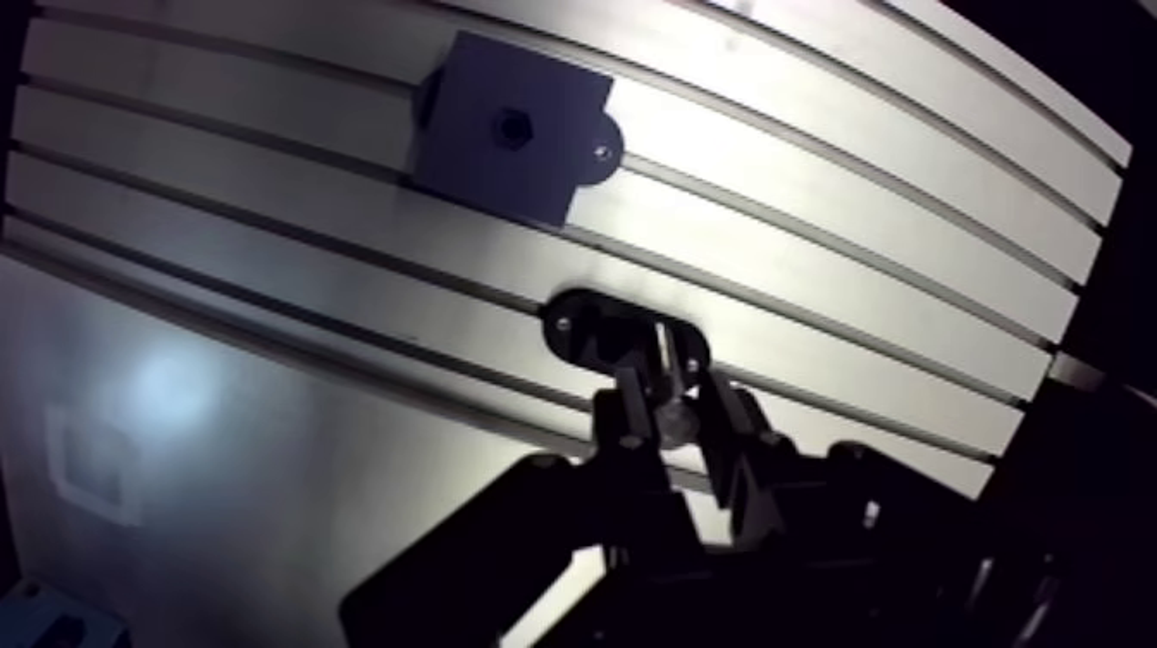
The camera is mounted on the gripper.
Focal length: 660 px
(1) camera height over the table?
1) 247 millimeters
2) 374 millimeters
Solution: 2
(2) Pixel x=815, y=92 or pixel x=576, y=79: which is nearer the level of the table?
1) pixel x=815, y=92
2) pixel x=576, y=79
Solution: 1
